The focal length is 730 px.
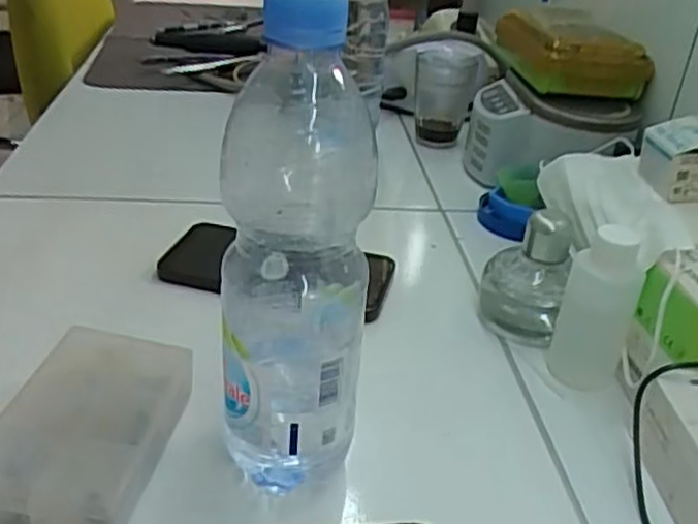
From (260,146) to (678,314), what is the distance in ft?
0.85

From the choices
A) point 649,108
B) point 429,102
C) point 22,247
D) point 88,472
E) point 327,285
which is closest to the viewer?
point 88,472

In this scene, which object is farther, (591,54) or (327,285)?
(591,54)

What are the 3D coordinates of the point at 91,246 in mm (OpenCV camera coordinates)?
(-202, -12, 576)

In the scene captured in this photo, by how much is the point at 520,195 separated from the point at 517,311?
0.14 meters

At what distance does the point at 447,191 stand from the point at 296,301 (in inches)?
16.07

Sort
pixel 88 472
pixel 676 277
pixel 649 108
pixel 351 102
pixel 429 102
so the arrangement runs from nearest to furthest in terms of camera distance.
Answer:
pixel 351 102 → pixel 88 472 → pixel 676 277 → pixel 649 108 → pixel 429 102

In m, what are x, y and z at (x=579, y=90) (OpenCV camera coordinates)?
(0.212, -0.157, 0.664)

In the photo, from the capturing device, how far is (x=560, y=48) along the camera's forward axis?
64.2cm

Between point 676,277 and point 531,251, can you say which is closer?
point 676,277

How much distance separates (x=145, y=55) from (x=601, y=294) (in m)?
0.74

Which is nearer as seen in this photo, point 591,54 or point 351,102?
point 351,102

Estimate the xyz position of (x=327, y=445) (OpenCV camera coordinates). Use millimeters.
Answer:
(-10, 88, 353)

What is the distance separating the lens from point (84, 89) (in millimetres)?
928

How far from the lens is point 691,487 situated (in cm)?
37.6

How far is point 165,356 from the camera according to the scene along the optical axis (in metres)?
0.42

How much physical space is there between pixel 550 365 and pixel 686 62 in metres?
0.32

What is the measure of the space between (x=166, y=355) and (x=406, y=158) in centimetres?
48.3

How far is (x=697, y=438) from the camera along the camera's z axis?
0.37 metres

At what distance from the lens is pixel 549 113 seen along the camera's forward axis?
658mm

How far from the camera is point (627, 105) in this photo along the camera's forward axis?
662 mm

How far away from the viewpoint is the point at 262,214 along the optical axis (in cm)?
38.7

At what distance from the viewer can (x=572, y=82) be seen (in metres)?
0.66
